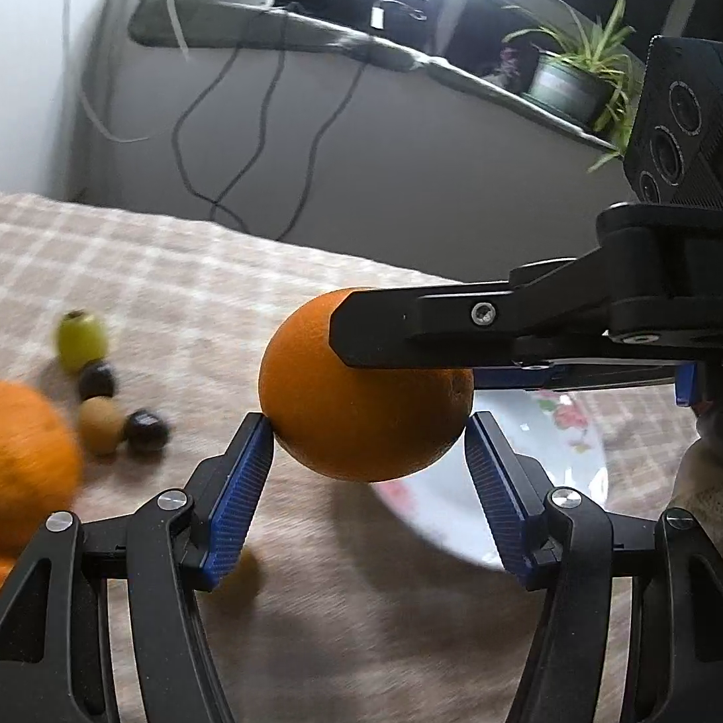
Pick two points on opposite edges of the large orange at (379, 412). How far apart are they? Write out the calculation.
Actual span ≈ 6.0 cm
Edges: (271, 339), (442, 455)
Span in the image = √((442 - 271)² + (455 - 339)²) = 207 px
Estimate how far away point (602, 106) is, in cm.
59.4
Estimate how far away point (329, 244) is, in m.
0.68
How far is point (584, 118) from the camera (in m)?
0.61
